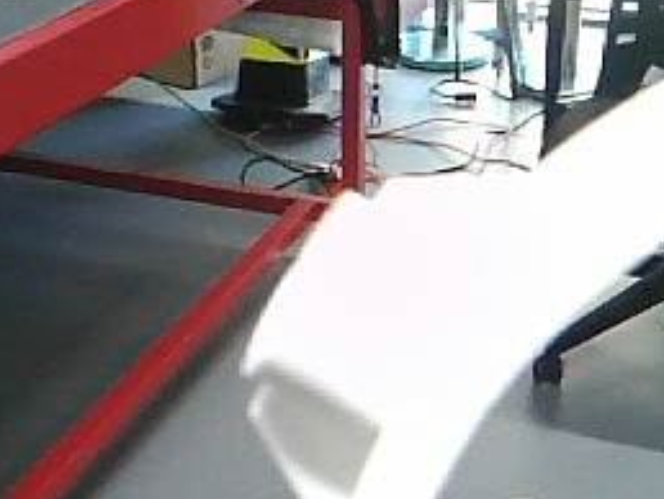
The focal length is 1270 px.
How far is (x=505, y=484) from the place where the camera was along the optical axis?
1867mm

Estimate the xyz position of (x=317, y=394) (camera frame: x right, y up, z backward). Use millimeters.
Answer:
(-1, -11, -95)

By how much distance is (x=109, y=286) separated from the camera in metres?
2.46

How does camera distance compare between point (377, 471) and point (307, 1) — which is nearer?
point (377, 471)

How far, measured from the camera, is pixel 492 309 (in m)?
0.09

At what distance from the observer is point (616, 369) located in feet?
7.01

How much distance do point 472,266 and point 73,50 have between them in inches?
54.63

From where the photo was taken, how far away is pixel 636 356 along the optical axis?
7.133 feet

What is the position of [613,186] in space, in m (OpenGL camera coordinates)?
(0.020, 0.005, -0.092)

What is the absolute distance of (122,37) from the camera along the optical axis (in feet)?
5.00

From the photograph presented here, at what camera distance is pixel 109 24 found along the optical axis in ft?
4.91

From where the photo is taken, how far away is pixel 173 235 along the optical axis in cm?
263.8

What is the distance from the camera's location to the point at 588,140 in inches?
3.95

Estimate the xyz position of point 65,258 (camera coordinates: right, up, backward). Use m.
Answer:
(-0.534, -0.018, -2.568)

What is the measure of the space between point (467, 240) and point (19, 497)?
1.68m

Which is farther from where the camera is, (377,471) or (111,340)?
(111,340)

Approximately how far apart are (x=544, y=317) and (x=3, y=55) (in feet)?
4.30

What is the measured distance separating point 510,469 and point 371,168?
115.7 cm

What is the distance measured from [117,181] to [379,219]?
100.52 inches

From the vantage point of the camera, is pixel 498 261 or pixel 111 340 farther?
pixel 111 340
